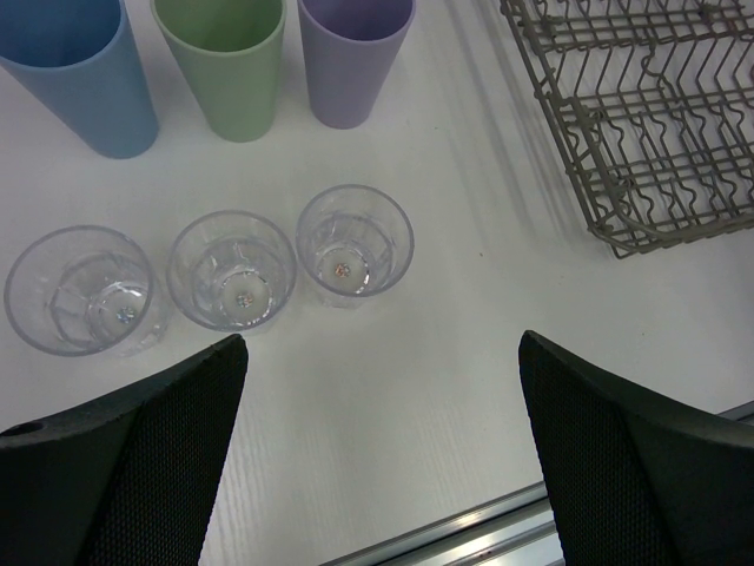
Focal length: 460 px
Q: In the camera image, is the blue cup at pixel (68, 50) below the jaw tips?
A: no
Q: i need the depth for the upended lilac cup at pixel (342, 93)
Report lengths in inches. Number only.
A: 15.1
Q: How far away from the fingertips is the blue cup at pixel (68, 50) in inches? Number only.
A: 14.3
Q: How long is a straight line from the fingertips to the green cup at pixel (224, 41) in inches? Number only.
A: 13.3
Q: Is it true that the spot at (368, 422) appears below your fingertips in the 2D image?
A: yes
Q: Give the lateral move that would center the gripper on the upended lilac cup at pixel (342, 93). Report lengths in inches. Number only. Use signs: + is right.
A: -1.3
